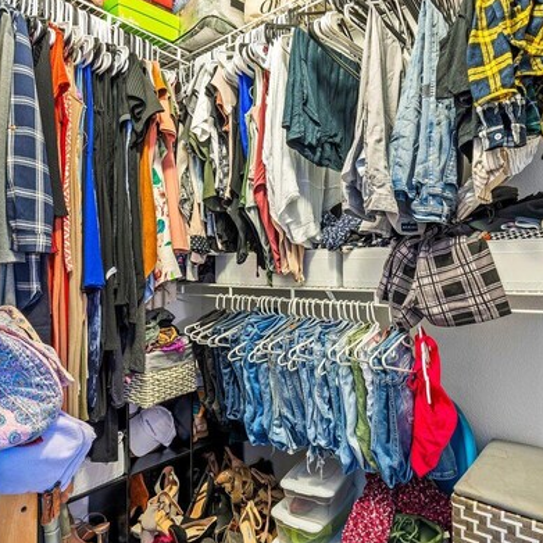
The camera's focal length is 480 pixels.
Question: dist point (46, 71) to the clear plastic storage bin located at (308, 528)?
A) 2.56 meters
B) 1.60 meters
C) 1.00 meters
Answer: B

Question: dist the plastic bin lid located at (304, 521) to point (222, 381)?
A) 0.54 meters
B) 0.12 meters
C) 0.26 meters
Answer: A

Question: dist point (449, 300) to point (503, 99)?
A) 0.28 meters
B) 0.50 meters
Answer: B

Question: Is the plastic bin lid located at (304, 521) more than 1 meter from where the picture was taken?
A) Yes
B) No
Answer: A

